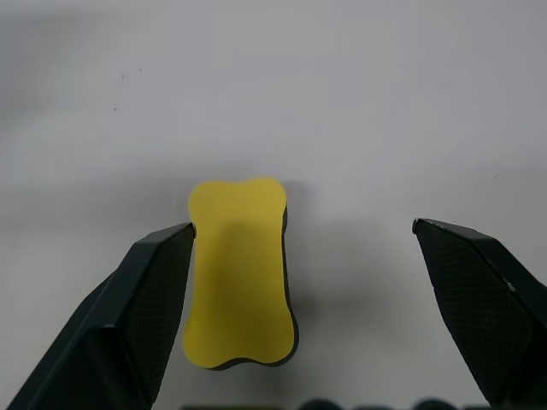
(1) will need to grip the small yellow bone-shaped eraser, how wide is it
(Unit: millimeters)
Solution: 30 millimetres
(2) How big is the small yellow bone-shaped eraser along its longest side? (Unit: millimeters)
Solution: 61 millimetres
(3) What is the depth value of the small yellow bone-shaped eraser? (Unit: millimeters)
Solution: 110 millimetres
